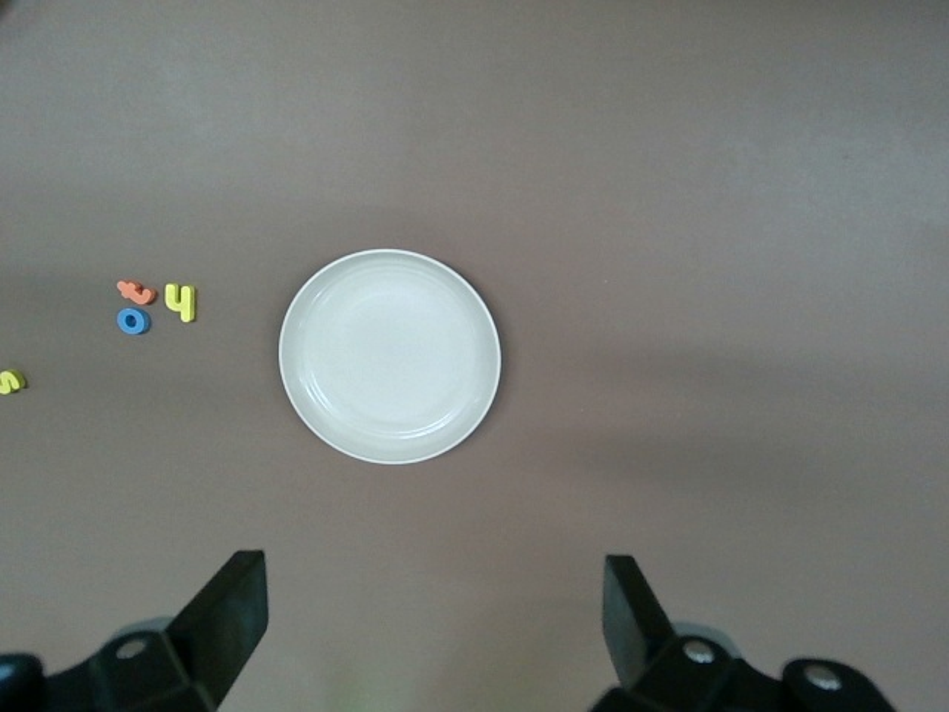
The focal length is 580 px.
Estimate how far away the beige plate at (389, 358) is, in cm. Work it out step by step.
Real span ≈ 20.0 cm
Edge pixels: (279, 357), (501, 357)
Apparent span = 501 − 279 = 222 px
Depth = focal length × real span / apparent span = 580 × 20.0 / 222 = 52.3 cm
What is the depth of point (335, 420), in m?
0.545
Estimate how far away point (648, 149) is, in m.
0.490
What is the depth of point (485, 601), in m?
0.599
